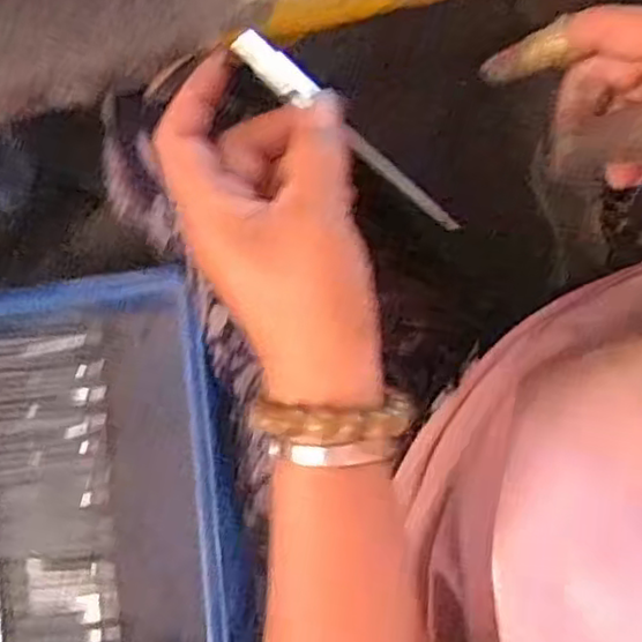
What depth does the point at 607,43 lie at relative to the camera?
1.064ft

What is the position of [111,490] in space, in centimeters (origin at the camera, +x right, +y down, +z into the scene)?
(-16.8, 13.1, 60.9)

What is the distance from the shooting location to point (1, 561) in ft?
1.933

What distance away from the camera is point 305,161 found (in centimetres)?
30.7

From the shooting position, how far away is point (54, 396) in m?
0.598

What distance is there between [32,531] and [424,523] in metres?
0.335

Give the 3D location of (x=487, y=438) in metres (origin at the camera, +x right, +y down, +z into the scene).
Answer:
(0.083, 0.057, 0.403)

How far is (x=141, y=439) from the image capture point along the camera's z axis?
0.613m

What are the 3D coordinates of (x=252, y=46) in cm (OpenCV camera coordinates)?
(-3.1, -12.2, 32.3)

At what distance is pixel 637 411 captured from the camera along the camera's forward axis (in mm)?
305

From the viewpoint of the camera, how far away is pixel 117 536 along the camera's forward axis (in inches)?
24.03

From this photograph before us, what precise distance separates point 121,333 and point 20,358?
81 mm

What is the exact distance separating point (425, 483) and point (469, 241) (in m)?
0.268

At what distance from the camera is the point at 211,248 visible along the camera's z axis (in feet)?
0.995

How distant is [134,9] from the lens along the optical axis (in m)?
0.321
